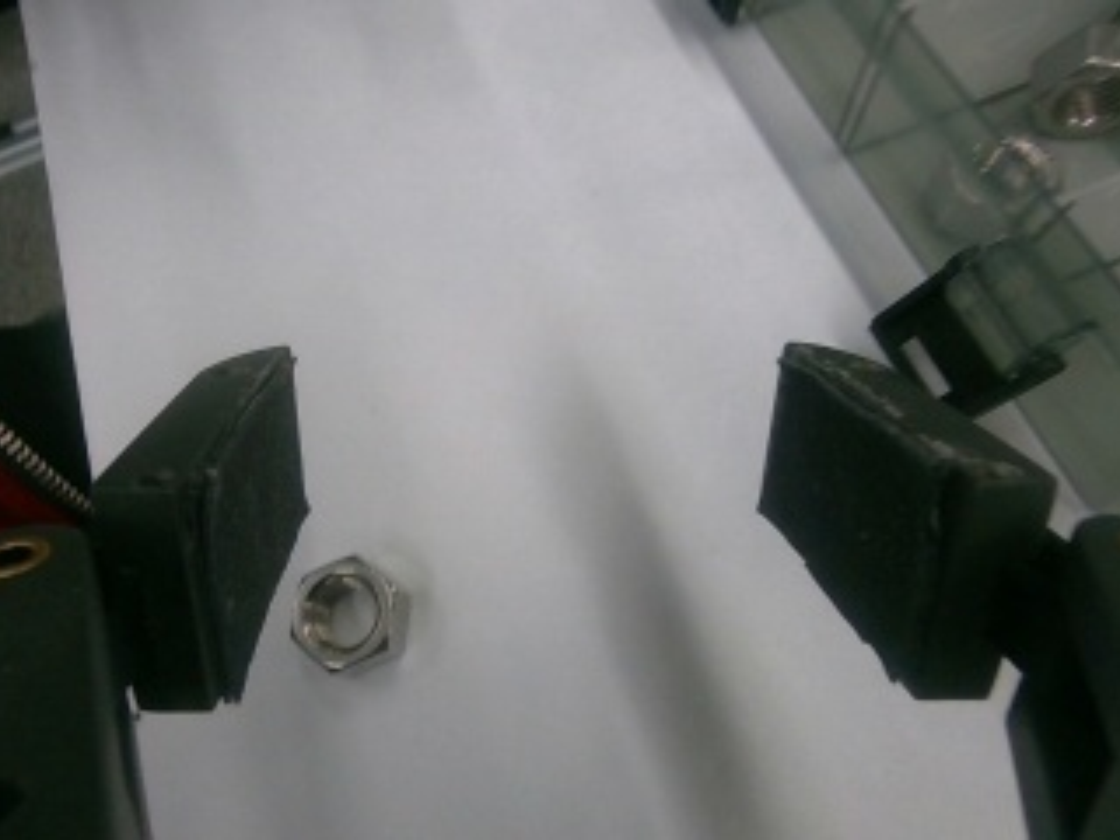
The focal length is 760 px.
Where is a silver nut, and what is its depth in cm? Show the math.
Pixel: (351, 610)
Opposite edges: (295, 614), (407, 614)
Size in pixels = 407 - 295 = 112 px
Actual size: about 2.2 cm
Distance = focal length * actual size / size in pixels = 760 * 2.2 / 112 = 14.9 cm
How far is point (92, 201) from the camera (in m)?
0.211
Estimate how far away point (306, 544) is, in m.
0.166
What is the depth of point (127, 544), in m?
0.069
